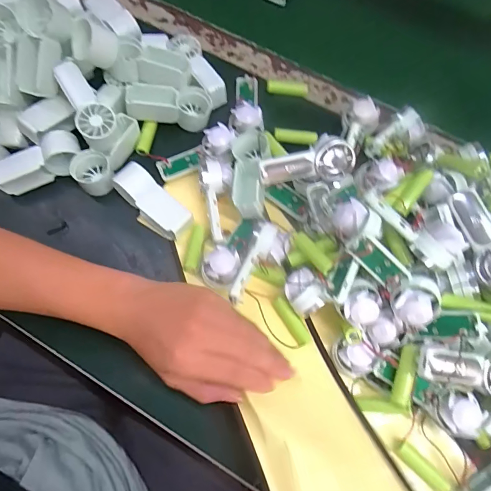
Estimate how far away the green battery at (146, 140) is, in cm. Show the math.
Edges: (151, 121), (141, 154)
Actual span: about 4.2 cm
Apparent span = sqrt((151 - 141)^2 + (154 - 121)^2) = 34 px
Focal length: about 370 px
Depth = focal length * actual span / apparent span = 370 * 4.2 / 34 = 45.7 cm
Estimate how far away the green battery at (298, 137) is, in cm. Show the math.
Edges: (274, 135), (318, 139)
Actual span: about 5.2 cm
Apparent span = sqrt((318 - 274)^2 + (139 - 135)^2) = 44 px
Depth = focal length * actual span / apparent span = 370 * 5.2 / 44 = 43.7 cm
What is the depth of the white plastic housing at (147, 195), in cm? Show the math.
Edges: (118, 172), (181, 232)
Actual span: about 9.2 cm
Apparent span = sqrt((181 - 118)^2 + (232 - 172)^2) = 87 px
Depth = focal length * actual span / apparent span = 370 * 9.2 / 87 = 39.1 cm
